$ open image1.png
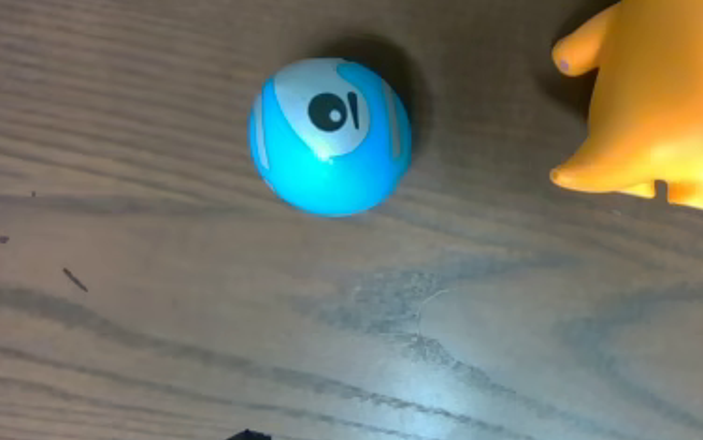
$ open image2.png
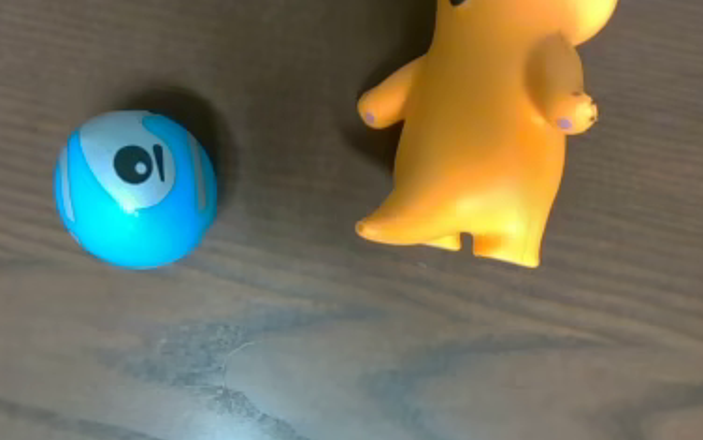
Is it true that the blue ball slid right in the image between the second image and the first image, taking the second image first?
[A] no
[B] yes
B
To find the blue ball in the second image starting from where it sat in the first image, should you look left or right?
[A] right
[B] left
B
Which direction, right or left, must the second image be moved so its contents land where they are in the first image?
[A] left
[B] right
B
